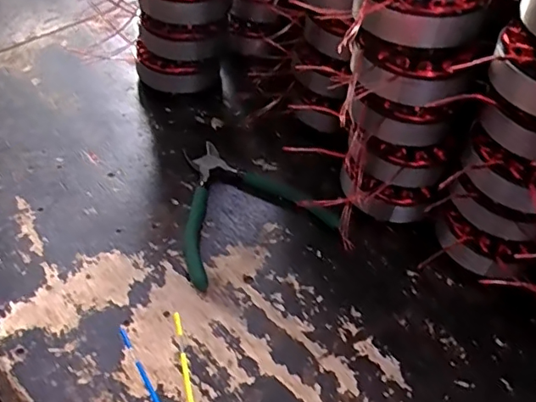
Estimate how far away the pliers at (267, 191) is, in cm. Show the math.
Edges: (186, 221), (339, 221)
Physical span across the view: about 13.3 cm
Span in the image = 339 - 186 = 153 px
Focal length: about 530 px
Distance from the camera = focal length * physical span / span in the image = 530 * 13.3 / 153 = 46.1 cm
